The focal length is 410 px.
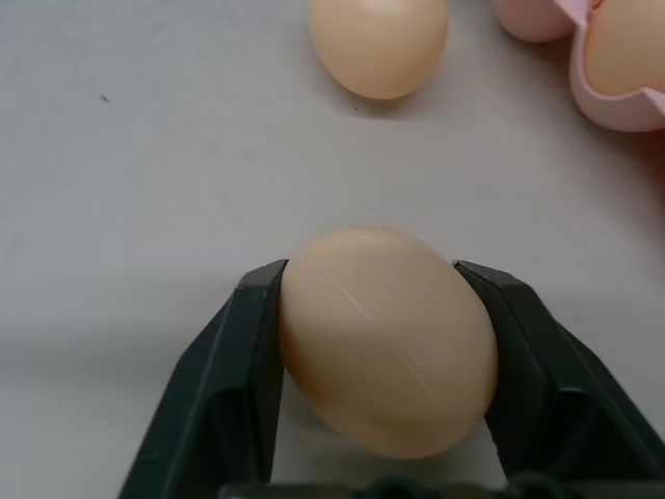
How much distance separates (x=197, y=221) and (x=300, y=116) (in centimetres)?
4.7

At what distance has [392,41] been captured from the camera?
109 millimetres

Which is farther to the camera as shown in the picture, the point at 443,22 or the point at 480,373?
the point at 443,22

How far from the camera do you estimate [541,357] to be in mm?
65

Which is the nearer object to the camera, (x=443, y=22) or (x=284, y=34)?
(x=443, y=22)

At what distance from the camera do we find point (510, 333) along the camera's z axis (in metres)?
0.072

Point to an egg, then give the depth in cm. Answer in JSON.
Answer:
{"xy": [387, 337], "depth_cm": 7.1}

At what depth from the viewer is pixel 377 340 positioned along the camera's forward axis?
7.2 cm

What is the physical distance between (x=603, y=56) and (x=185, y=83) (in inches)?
4.87

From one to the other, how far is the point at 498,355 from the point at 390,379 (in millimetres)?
22

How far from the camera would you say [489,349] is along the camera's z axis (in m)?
0.074

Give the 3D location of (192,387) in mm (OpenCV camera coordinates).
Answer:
(-21, 20, 61)

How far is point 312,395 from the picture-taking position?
77mm

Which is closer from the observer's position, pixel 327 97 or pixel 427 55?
pixel 427 55

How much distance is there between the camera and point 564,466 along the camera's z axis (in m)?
0.064

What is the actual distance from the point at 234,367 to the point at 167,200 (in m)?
0.071

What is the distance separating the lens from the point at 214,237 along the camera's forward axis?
11.3 centimetres

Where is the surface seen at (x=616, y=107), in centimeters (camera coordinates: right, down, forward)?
(7.6, -3.9, 10.8)
